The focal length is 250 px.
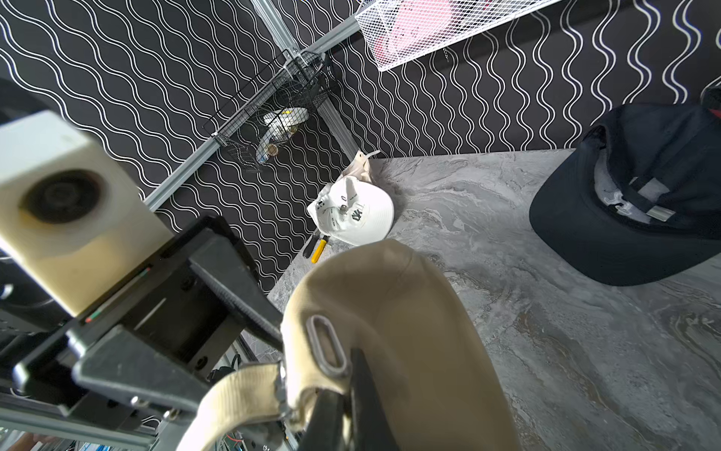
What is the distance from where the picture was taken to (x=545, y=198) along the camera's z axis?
1.268 feet

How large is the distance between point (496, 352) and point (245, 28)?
0.93 meters

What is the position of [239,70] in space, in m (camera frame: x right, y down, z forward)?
(-0.315, -0.399, 0.719)

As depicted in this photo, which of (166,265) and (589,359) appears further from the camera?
(589,359)

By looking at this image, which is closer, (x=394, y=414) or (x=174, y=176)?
(x=394, y=414)

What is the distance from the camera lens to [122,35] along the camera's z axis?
0.55 m

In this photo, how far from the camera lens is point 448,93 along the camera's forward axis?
24.67 inches

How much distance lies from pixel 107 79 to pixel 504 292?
0.89 meters

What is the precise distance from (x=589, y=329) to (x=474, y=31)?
43.1 cm

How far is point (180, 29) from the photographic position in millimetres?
620

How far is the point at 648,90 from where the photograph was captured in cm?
41.9

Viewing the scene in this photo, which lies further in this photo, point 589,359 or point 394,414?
point 589,359

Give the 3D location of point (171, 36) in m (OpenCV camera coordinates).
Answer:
(-0.432, -0.417, 0.609)

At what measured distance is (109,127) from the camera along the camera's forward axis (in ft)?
1.82

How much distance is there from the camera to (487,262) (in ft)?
1.55

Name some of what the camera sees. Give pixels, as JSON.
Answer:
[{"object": "beige cap", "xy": [390, 296]}]

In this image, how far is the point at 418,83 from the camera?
65.5cm

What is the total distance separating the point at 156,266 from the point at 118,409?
2.45 inches
